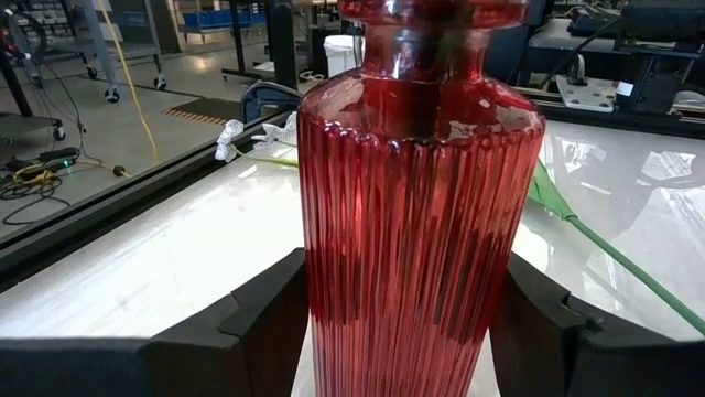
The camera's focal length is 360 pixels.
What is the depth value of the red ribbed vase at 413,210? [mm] About 66mm
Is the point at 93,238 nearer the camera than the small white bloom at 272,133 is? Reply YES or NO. YES
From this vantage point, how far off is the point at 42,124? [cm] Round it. About 244cm
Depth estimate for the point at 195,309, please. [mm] About 172mm
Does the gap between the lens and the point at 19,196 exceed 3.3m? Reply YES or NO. NO
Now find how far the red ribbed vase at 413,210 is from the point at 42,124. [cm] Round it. About 326cm
